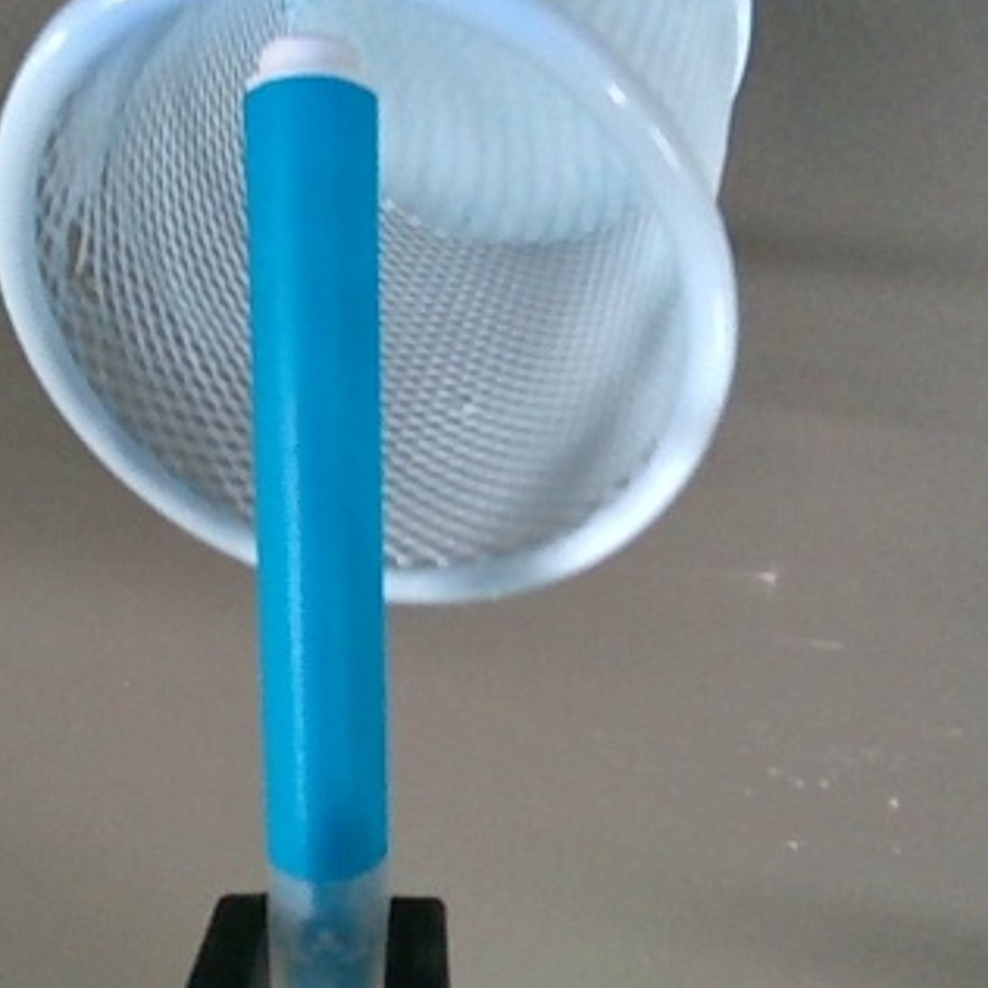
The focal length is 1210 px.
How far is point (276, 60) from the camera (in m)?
0.12
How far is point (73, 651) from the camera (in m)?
0.36
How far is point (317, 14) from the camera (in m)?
0.17
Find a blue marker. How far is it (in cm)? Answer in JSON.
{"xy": [307, 114], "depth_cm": 11.7}
